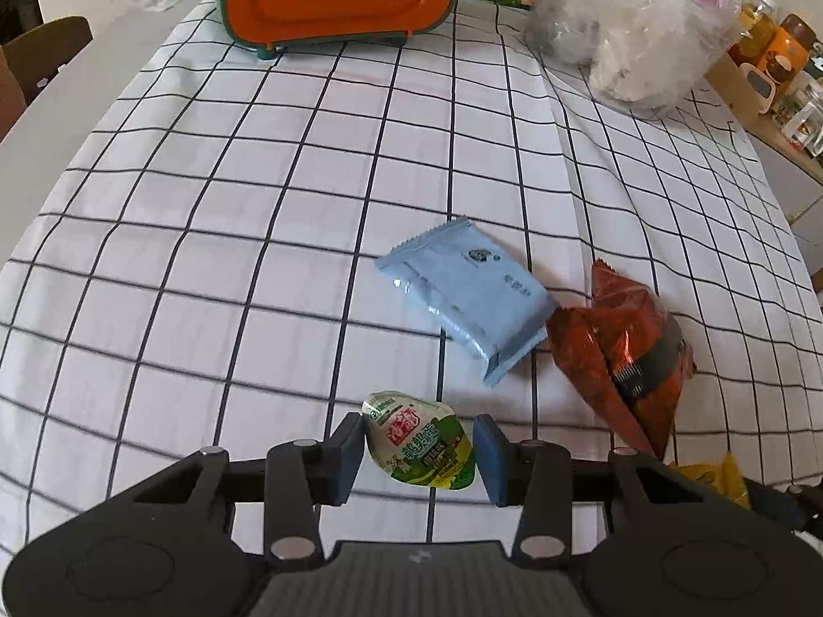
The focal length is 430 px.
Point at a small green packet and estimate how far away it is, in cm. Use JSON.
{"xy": [418, 441], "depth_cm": 13.4}
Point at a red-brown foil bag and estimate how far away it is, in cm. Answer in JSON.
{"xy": [622, 351], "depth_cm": 15.5}
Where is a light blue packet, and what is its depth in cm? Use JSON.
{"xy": [484, 298], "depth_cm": 19.6}
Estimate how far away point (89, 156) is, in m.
0.21
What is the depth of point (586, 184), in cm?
27.5
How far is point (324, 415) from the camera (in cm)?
17.7
